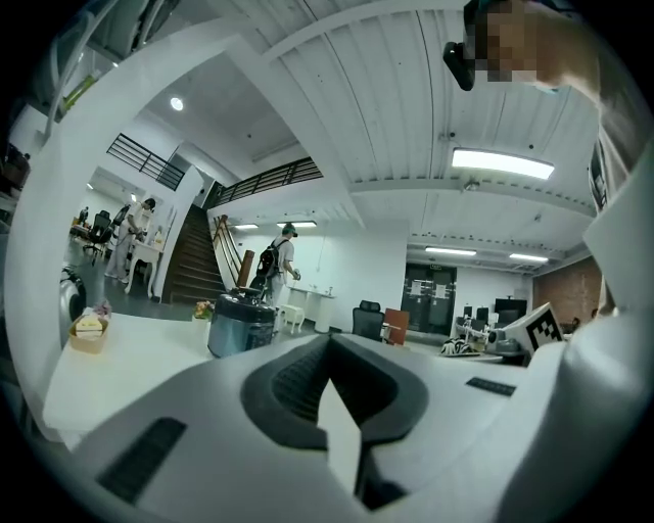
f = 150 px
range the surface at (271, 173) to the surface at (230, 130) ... 3.30 m
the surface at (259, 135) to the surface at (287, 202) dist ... 4.00 m
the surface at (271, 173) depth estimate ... 3.83 m
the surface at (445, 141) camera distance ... 1.21 m
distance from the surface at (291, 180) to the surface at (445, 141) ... 3.02 m
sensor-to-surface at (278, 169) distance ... 3.74 m
